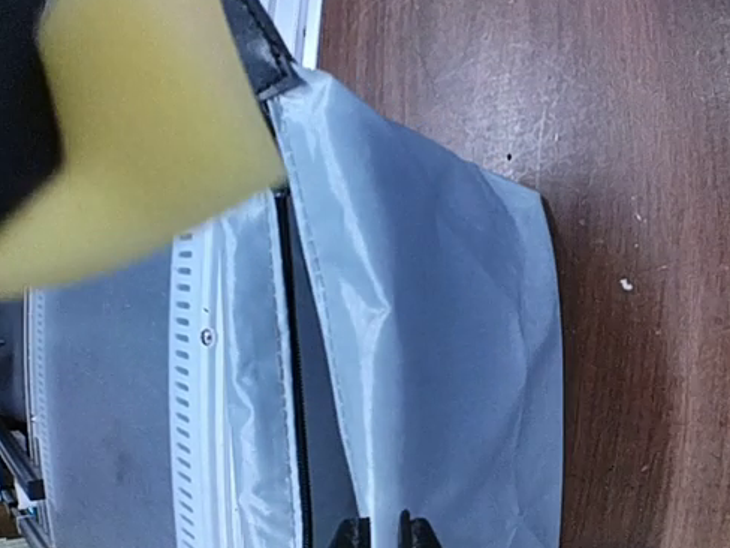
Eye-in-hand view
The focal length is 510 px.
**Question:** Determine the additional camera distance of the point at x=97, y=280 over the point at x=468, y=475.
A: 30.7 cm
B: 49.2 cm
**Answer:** A

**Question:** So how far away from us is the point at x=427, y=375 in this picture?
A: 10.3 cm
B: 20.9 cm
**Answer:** A

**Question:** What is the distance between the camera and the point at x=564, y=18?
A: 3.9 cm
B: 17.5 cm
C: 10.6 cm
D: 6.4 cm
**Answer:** B

